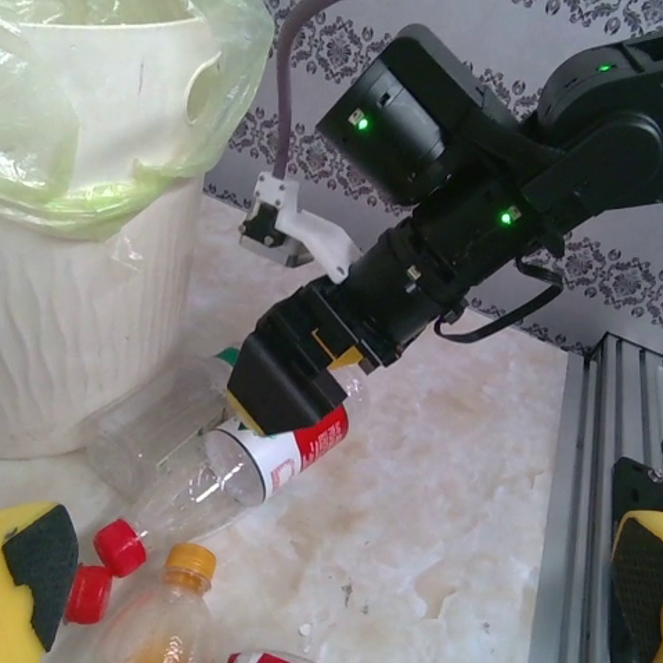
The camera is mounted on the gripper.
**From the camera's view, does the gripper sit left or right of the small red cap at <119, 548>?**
right

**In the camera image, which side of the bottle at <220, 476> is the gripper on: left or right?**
right

